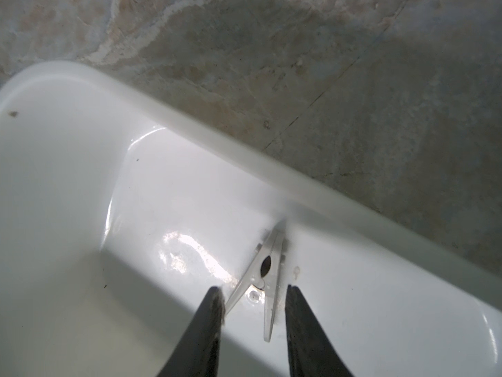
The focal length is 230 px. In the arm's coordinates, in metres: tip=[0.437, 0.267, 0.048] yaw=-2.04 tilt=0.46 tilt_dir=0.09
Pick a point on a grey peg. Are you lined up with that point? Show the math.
Grey peg: at (264, 268)
Where the gripper would land: (264, 264)
Gap right in the picture ≈ 0.000 m
Gap up in the picture ≈ -0.004 m
Picture right, in the arm's axes = (cos(yaw), sin(yaw)) = (cos(-2.04), sin(-2.04)) = (-0.452, -0.892)
Picture up, in the arm's axes = (-sin(yaw), cos(yaw)) = (0.892, -0.452)
Move = gap right · picture right + gap up · picture up = 0.000 · (-0.452, -0.892) + (-0.004) · (0.892, -0.452) = (-0.004, 0.002) m
Target = tip + move = (0.437, 0.267) + (-0.004, 0.002) = (0.433, 0.269) m
Distance to move = √((-0.004)² + 0.002²) = 0.004 m
Lined up (within 0.02 m)? 0.004 < 0.02, so yes
